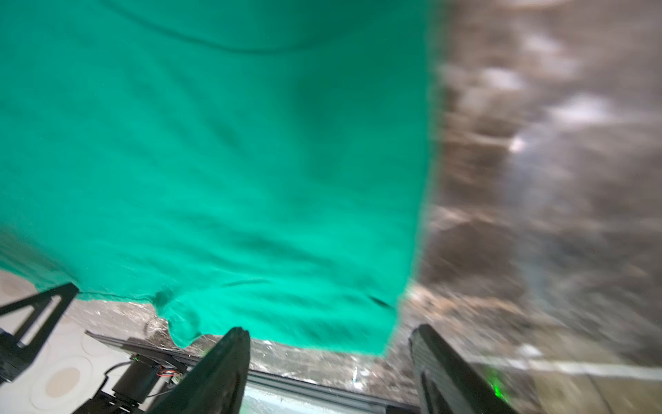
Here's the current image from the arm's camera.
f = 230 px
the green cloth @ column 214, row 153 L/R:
left
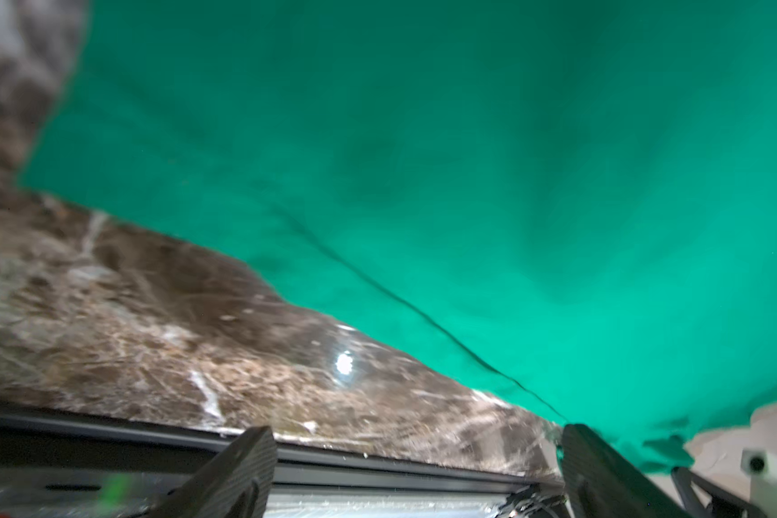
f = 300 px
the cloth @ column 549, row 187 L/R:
right
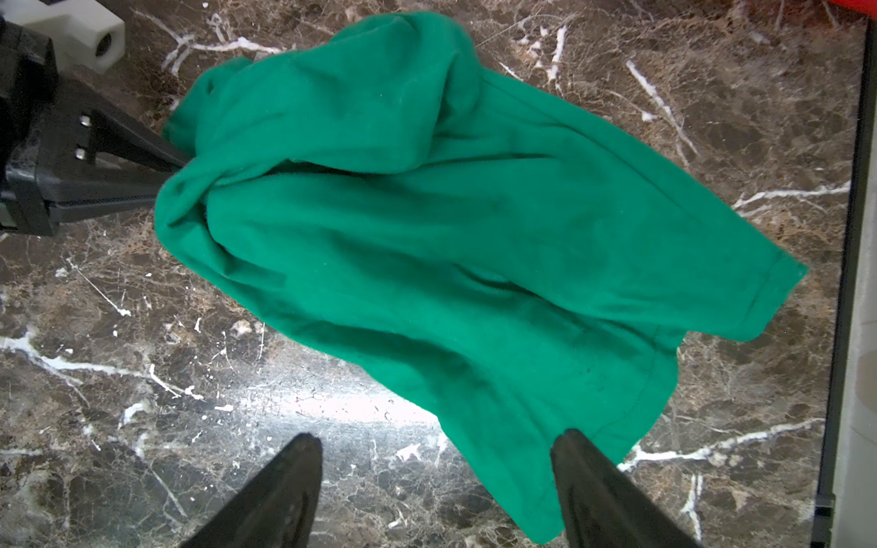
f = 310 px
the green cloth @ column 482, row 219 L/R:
right
